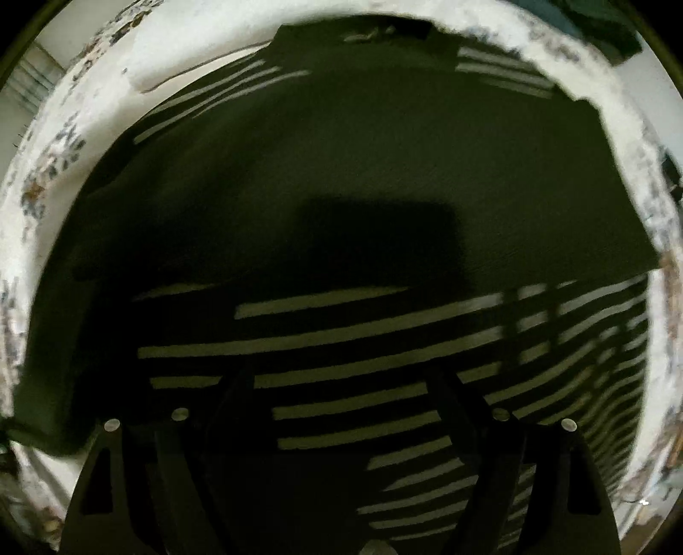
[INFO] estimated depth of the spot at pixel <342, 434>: 124 mm
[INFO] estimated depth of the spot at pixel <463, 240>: 122 mm
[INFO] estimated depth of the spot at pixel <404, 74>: 119 mm
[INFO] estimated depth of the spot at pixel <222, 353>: 122 mm
